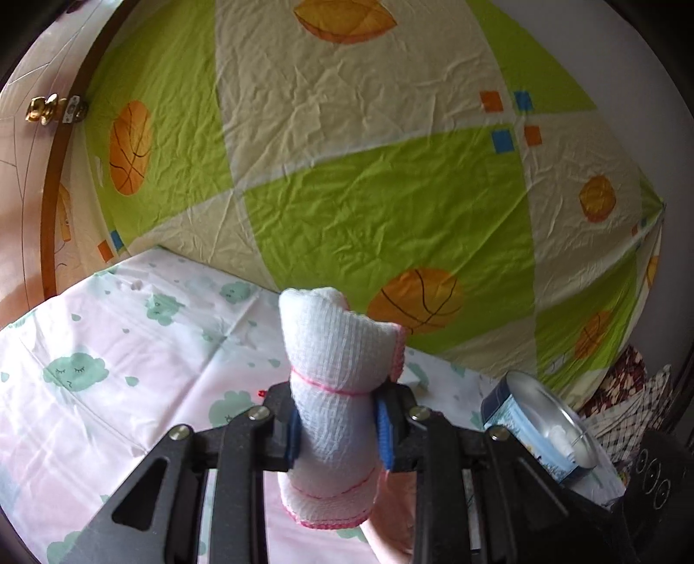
What's farther from the viewpoint: the spot at pixel (495, 93) or the folded cloth at pixel (336, 373)?
=> The spot at pixel (495, 93).
What's farther from the viewpoint: the spot at pixel (374, 74) or the spot at pixel (167, 386)?
=> The spot at pixel (374, 74).
What's farther from the viewpoint: the spot at pixel (548, 251) or the spot at pixel (352, 334)?
=> The spot at pixel (548, 251).
